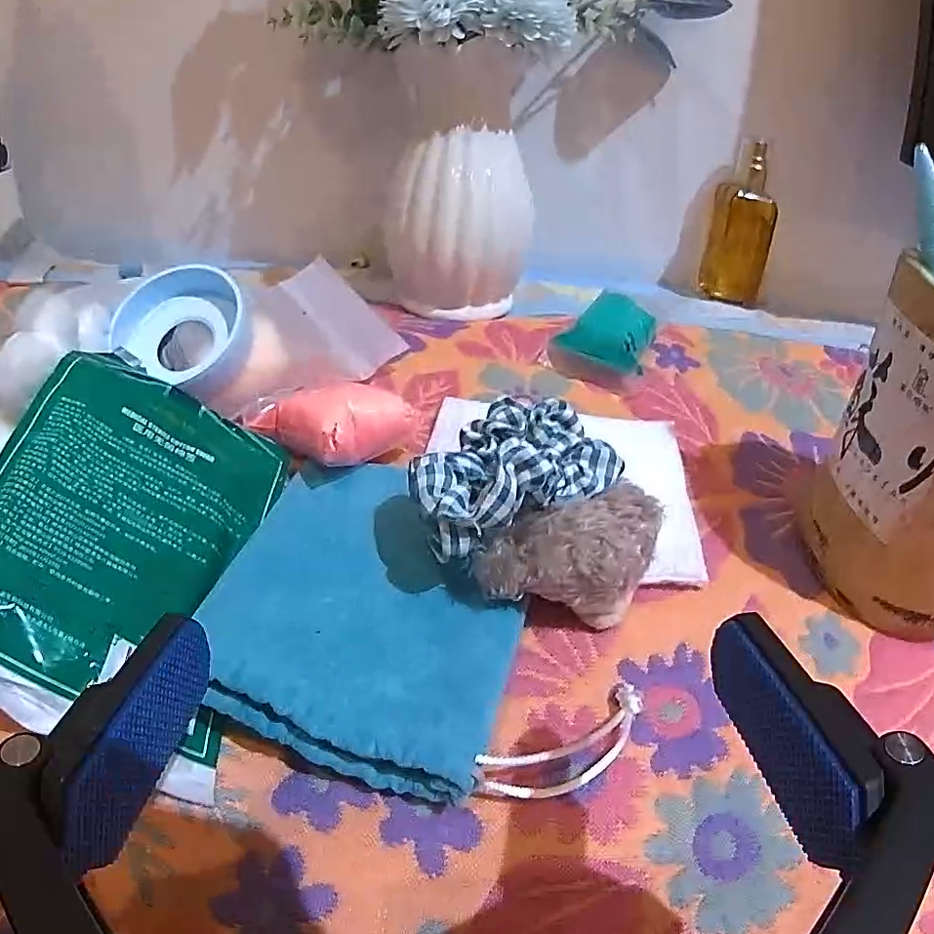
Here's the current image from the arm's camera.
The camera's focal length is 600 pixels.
(1) If I tell a helper to swap the teal drawstring pouch with the blue tape roll, in which direction would they carry the teal drawstring pouch across the image, right or left?
Solution: Left
(2) In the camera image, which way should you not move to go from the amber bottle at 738,233 toward the blue tape roll, left or right?
Solution: Right
(3) If the aim is to nudge the amber bottle at 738,233 so it ends up nearer the brown fuzzy toy, should the gripper contact the amber bottle at 738,233 on its right or left side from the camera's perspective?
Solution: Right
(4) Were the checked scrunchie swapped with the teal drawstring pouch, would the checked scrunchie move toward the right side of the frame?
Solution: No
(5) Pulled directly away from the camera, would the blue tape roll lead the way ahead of the green packet at 99,507?
Solution: Yes
(6) If the robot kept only the right half of the image, would the green packet at 99,507 still be visible?
Solution: No
